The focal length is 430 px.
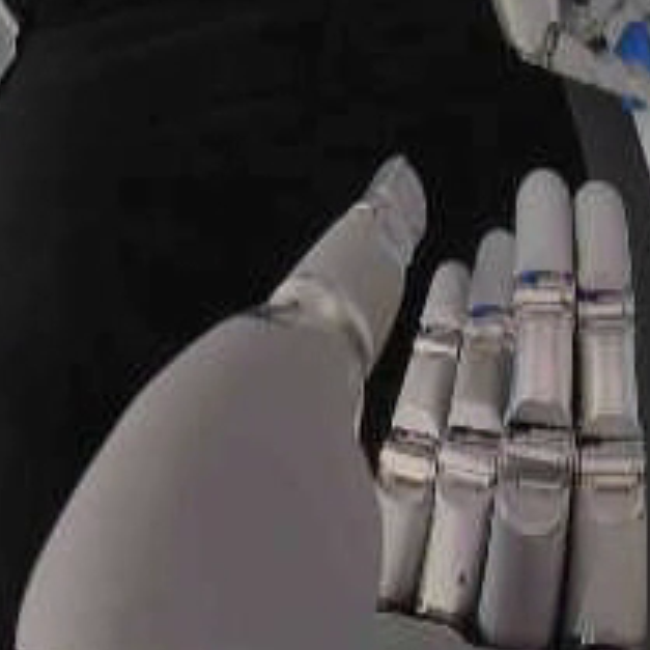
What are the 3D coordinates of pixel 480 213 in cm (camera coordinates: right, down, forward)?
(26.7, -15.8, 69.5)

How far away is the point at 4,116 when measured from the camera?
109.5 centimetres

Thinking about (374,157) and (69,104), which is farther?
(69,104)

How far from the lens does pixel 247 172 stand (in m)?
0.81

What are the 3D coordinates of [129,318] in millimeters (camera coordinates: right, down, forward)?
(-368, -14, 750)

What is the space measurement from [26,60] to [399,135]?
1354 mm

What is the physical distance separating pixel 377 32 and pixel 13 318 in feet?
3.21

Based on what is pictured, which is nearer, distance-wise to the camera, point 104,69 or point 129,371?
point 129,371

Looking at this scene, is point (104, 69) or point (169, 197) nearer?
point (169, 197)

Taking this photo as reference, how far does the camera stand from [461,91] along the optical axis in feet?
2.63

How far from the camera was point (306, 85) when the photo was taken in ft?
2.87

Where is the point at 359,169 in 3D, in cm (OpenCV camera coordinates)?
(6.3, -23.2, 76.7)

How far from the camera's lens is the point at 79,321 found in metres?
0.77

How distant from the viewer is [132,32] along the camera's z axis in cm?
109.1

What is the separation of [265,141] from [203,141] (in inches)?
5.74

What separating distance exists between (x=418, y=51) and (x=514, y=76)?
21.4 centimetres

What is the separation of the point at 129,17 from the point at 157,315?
0.91m

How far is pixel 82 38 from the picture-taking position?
1146 mm

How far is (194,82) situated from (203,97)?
0.07 metres

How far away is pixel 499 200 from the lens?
0.69 metres

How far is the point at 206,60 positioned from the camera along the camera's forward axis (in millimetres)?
969
